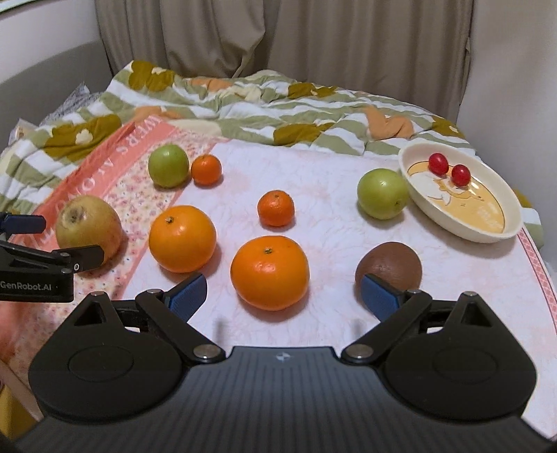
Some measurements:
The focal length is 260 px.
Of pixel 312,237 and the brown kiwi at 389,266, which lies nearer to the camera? Pretty sure it's the brown kiwi at 389,266.
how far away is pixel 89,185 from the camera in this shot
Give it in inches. 11.6 inches from the camera.
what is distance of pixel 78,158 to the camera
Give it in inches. I'd estimate 27.1 inches.
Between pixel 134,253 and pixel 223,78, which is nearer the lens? Pixel 134,253, by the look of it.
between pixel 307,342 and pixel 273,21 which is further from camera Pixel 273,21, it's more distant.
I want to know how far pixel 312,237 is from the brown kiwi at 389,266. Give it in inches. Looks like 3.4 inches.
